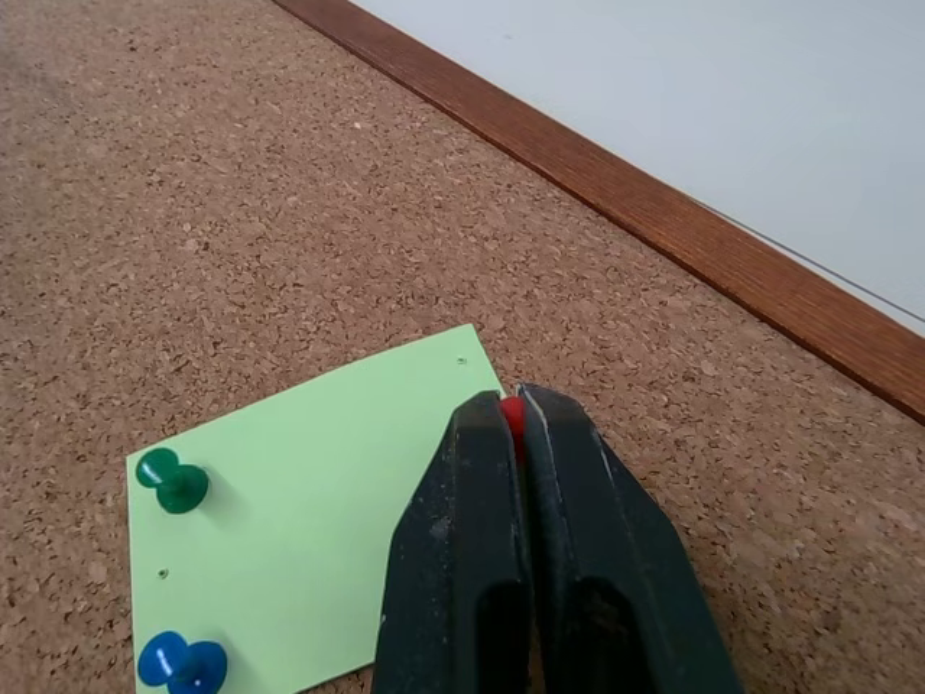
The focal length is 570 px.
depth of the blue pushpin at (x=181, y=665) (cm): 8.1
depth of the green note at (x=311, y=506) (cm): 9.9
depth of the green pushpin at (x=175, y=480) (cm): 9.6
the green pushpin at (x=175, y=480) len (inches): 0.5
